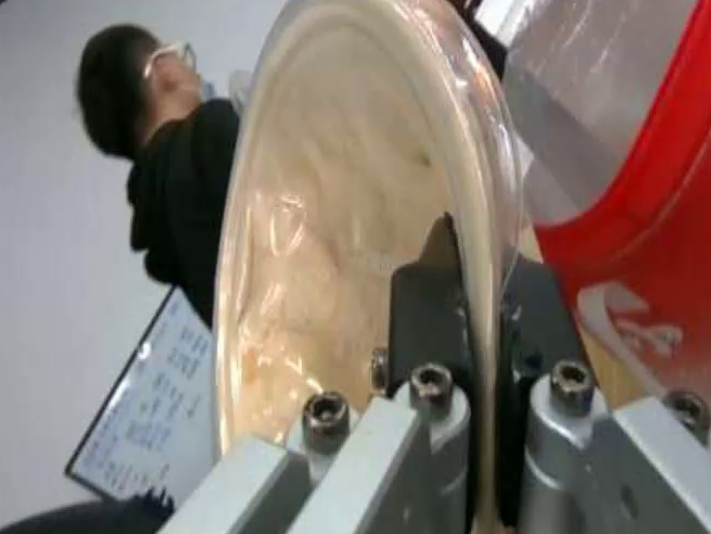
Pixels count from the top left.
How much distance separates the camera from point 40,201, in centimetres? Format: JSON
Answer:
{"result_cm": 275.3}
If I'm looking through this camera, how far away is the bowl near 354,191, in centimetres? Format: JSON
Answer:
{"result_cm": 19.0}
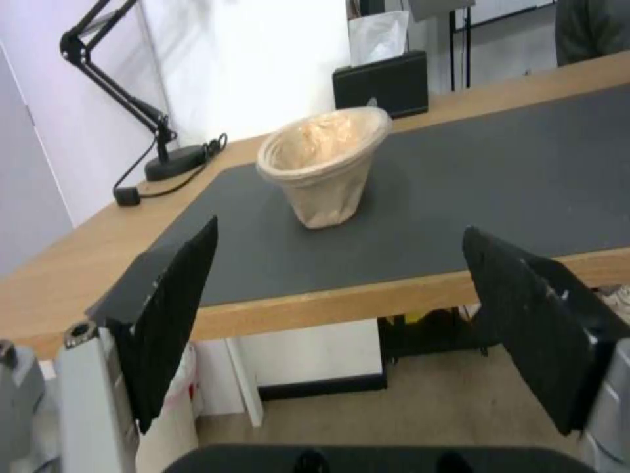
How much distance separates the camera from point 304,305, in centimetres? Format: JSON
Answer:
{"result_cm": 27.9}
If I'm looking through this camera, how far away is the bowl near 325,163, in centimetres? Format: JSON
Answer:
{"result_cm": 28.7}
